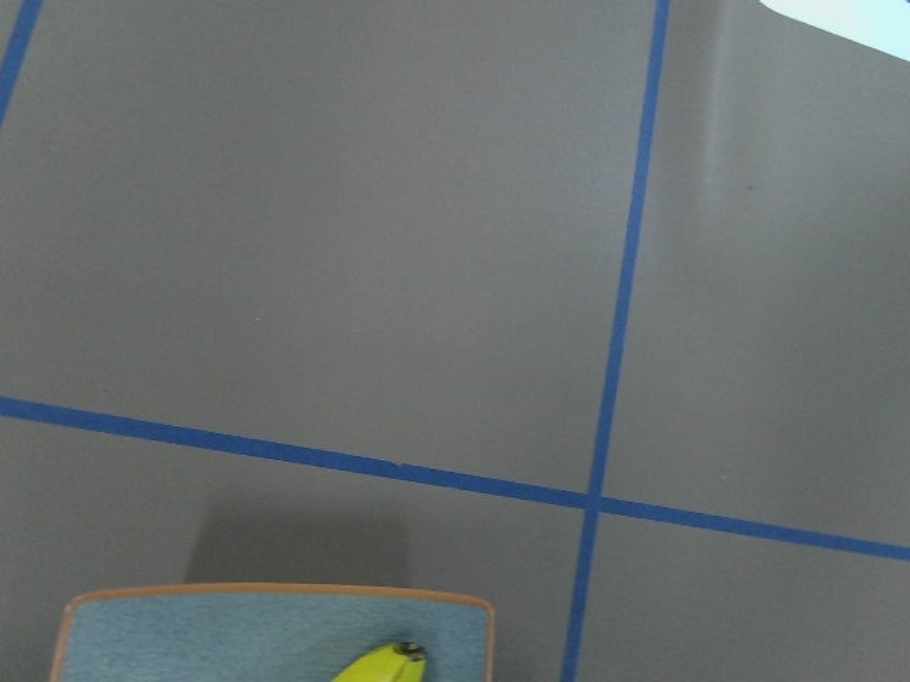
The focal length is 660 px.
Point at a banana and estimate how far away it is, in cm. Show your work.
Pixel: (400, 661)
Edges: (353, 662), (425, 662)
Apparent size = 425 - 353 = 72 px
Real size ≈ 3.7 cm
Distance = focal length · real size / apparent size = 660 · 3.7 / 72 = 33.9 cm
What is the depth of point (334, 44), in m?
0.43
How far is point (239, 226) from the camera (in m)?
0.40
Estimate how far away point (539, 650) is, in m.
0.42
